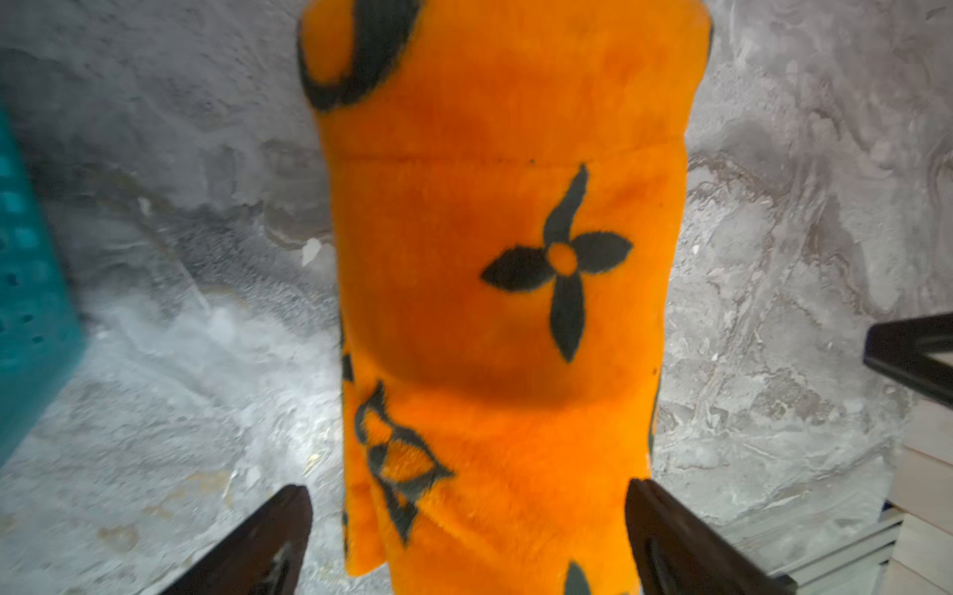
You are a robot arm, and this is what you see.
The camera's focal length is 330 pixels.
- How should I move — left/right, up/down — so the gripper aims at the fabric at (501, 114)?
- 0.8cm right / 8.9cm up.
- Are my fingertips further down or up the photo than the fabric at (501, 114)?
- Down.
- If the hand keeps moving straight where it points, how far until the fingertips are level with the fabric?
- 4.8cm.
